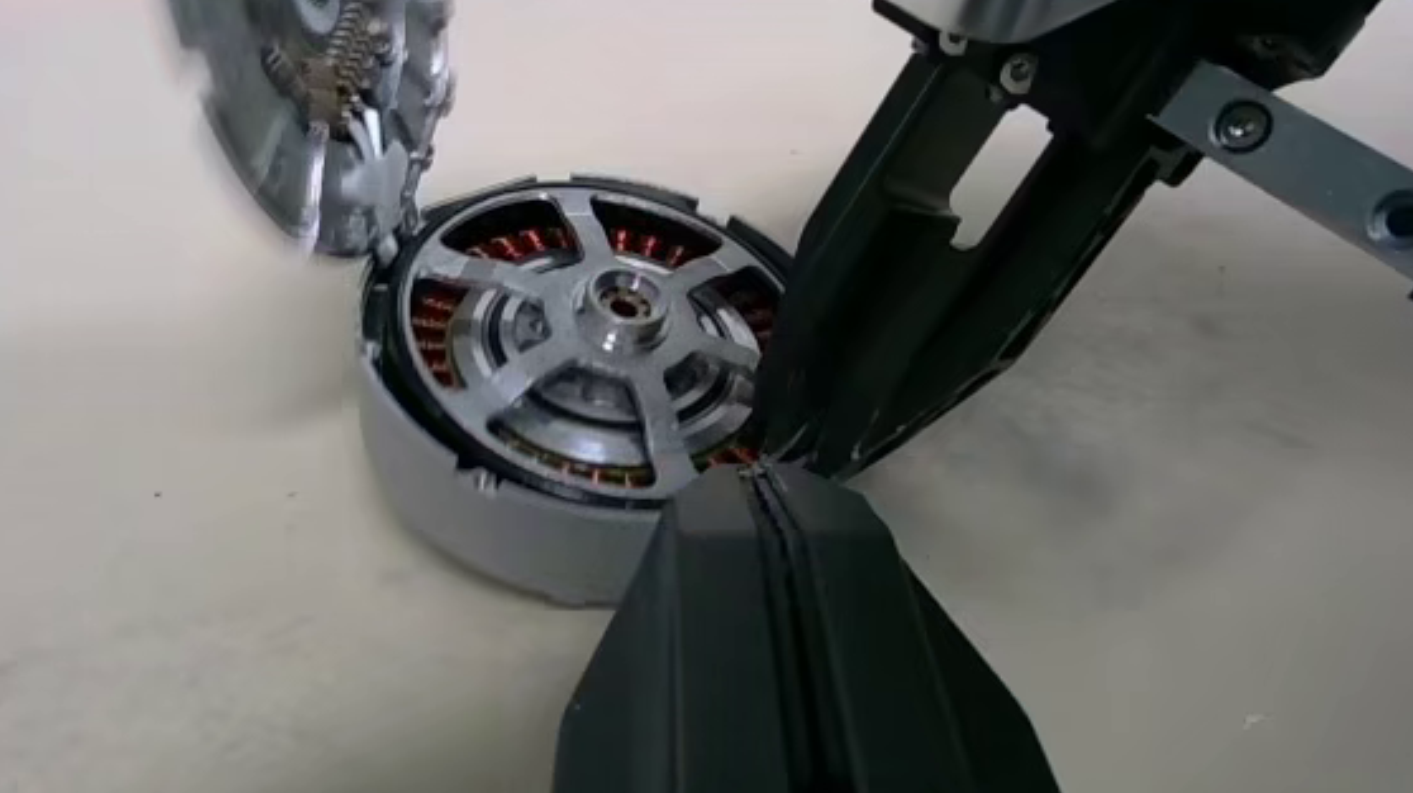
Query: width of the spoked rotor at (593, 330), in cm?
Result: Best guess: 6.7 centimeters.
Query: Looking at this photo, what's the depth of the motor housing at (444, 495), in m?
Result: Depth: 0.159 meters.
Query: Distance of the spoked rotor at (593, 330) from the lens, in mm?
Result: The depth is 171 millimeters.
